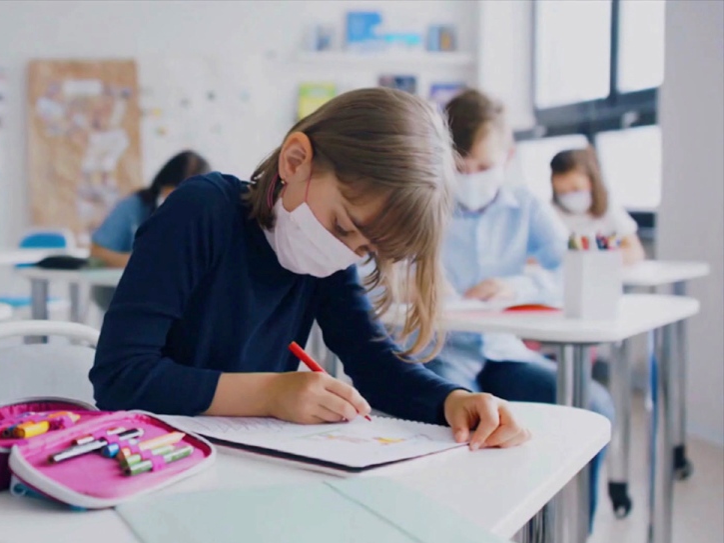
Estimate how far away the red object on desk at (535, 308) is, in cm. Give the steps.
Edge pixels: (504, 309), (559, 308)
Actual size parallel to the image plane ~ 11.2 cm
Apparent size = sqrt((559 - 504)**2 + (309 - 308)**2) = 55 px
Focal length ~ 910 px
Depth = focal length * actual size / apparent size = 910 * 11.2 / 55 = 185.3 cm
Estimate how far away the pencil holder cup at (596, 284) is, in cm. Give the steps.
Edge pixels: (593, 249), (593, 319)
Actual size parallel to the image plane ~ 13.3 cm
Apparent size = 319 - 249 = 70 px
Depth = focal length * actual size / apparent size = 910 * 13.3 / 70 = 172.9 cm
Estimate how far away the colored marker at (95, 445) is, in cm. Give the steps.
Edge pixels: (48, 459), (142, 430)
Actual size parallel to the image plane ~ 8.0 cm
Apparent size = sqrt((142 - 48)**2 + (459 - 430)**2) = 98 px
Depth = focal length * actual size / apparent size = 910 * 8.0 / 98 = 74.3 cm
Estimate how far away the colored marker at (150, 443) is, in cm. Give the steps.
Edge pixels: (116, 457), (184, 436)
Actual size parallel to the image plane ~ 6.1 cm
Apparent size = sqrt((184 - 116)**2 + (457 - 436)**2) = 71 px
Depth = focal length * actual size / apparent size = 910 * 6.1 / 71 = 78.2 cm
